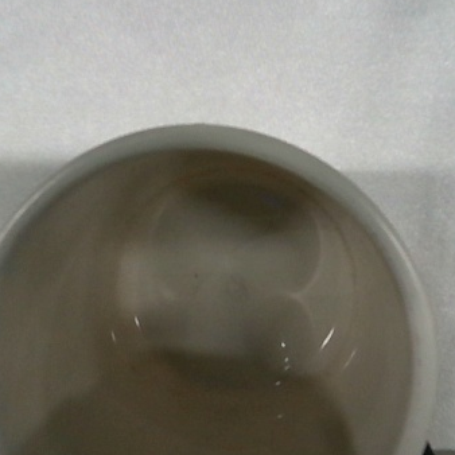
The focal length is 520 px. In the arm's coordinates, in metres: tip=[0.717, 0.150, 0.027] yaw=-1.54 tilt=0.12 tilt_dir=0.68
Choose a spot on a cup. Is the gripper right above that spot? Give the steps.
Cup: at (202, 356)
Spot straight below the gripper: (223, 399)
Gap right in the image ≈ -0.008 m
Gap up in the image ≈ 0.011 m
Image right, in the arm's axes = (cos(yaw), sin(yaw)) = (cos(-1.54), sin(-1.54)) = (0.031, -1.000)
Image up, in the arm's axes = (-sin(yaw), cos(yaw)) = (1.000, 0.031)
Move = gap right × image right + gap up × image up = -0.008 × (0.031, -1.000) + 0.011 × (1.000, 0.031) = (0.011, 0.008) m
New position = tip + move = (0.717, 0.150) + (0.011, 0.008) = (0.728, 0.158) m
Length of the move = √(0.011² + 0.008²) = 0.014 m
Lined up (within 0.02 m)? 0.014 < 0.02, so yes
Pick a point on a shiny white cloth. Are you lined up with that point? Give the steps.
Shiny white cloth: at (14, 27)
Spot straight below the gripper: (223, 399)
Gap right in the image ≈ -0.078 m
Gap up in the image ≈ 0.126 m
Image right, in the arm's axes = (cos(yaw), sin(yaw)) = (cos(-1.54), sin(-1.54)) = (0.031, -1.000)
Image up, in the arm's axes = (-sin(yaw), cos(yaw)) = (1.000, 0.031)
Move = gap right × image right + gap up × image up = -0.078 × (0.031, -1.000) + 0.126 × (1.000, 0.031) = (0.124, 0.082) m
New position = tip + move = (0.717, 0.150) + (0.124, 0.082) = (0.841, 0.232) m
Length of the move = √(0.124² + 0.082²) = 0.149 m
Lined up (within 0.02 m)? 0.149 ≥ 0.02, so no
